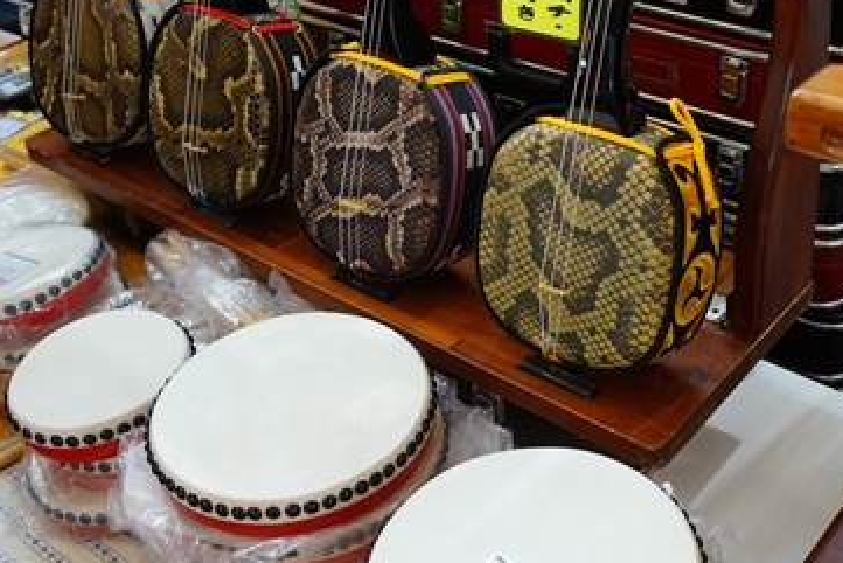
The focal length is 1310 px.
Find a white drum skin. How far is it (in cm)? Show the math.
Position in the image: (293, 421)
Endpoints: (152, 461), (430, 384)
Apparent span = sqrt((430 - 152)**2 + (461 - 384)**2) = 288 px
Real span ~ 21.8 cm
Depth = focal length * real span / apparent span = 1310 * 21.8 / 288 = 99.2 cm
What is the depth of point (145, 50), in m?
1.359
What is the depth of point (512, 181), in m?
1.033
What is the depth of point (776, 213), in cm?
105.1
